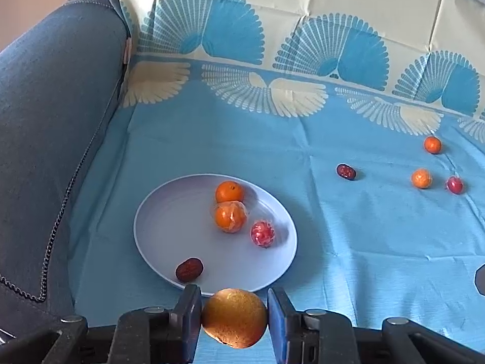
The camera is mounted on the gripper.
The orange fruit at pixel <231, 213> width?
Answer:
~4.2 centimetres
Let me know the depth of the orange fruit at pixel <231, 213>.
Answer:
~46.7 centimetres
